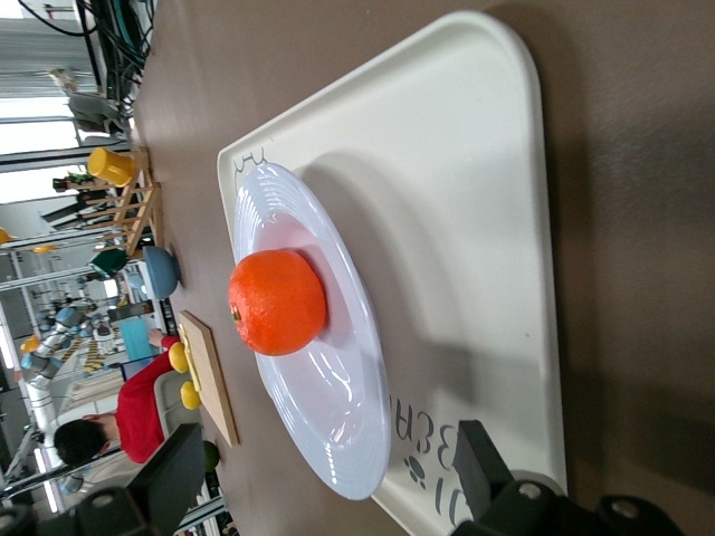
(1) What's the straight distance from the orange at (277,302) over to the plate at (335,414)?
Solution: ~102 mm
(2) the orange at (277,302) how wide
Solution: ~65 mm
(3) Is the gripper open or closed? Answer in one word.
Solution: Open
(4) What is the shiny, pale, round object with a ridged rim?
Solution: It is a plate.
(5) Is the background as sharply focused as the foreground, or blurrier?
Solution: Slightly blurrier
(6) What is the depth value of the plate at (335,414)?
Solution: ~319 mm
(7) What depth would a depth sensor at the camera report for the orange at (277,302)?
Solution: ~278 mm
